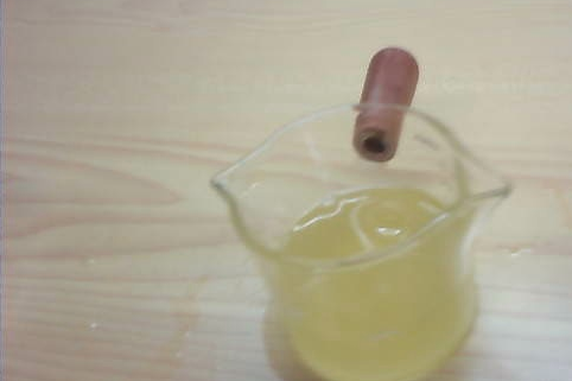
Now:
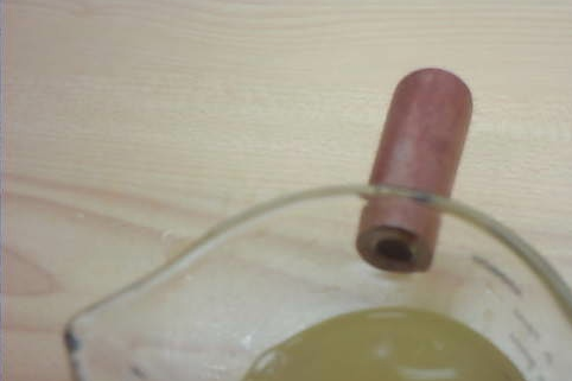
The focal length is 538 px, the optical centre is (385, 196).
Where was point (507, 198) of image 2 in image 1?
[470, 129]
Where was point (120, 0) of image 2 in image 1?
[187, 18]
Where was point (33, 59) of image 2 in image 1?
[131, 64]
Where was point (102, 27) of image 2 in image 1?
[177, 39]
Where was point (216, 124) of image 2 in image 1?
[270, 97]
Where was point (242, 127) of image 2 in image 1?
[288, 99]
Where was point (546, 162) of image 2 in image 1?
[498, 106]
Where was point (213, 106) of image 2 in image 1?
[266, 86]
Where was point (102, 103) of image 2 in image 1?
[187, 90]
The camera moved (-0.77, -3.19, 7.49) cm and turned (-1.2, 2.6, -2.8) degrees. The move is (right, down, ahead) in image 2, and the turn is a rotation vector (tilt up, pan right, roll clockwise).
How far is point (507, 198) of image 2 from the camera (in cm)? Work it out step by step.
Same point in image 1: (470, 129)
Lens distortion: small
Corrected for the turn = (470, 129) rotated by (1.2, -2.6, 2.8) degrees = (449, 122)
Shift in y = 122 − 198 = -76 px
Pixels from centre = 122 − 196 = -74 px
Depth = (focal length × move down − pixels from centre × move ahead) ÷ shift = (538 × (-3.19) − (-74) × 7.49) ÷ (-76) = (-1716.22 − (-554.26)) ÷ (-76) = -1161.96 ÷ (-76) = 15.3 cm
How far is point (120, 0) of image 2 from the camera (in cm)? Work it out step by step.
Same point in image 1: (187, 18)
Lens distortion: small
Corrected for the turn = (187, 18) rotated by (1.2, -2.6, 2.8) degrees = (167, -8)
Shift in x = 167 − 120 = 47 px
Pixels from centre = 167 − 385 = -218 px
Depth = (focal length × move right − pixels from centre × move ahead) ÷ shift = (538 × (-0.77) − (-218) × 7.49) ÷ 47 = (-414.26 − (-1632.82)) ÷ 47 = 1218.56 ÷ 47 = 25.9 cm
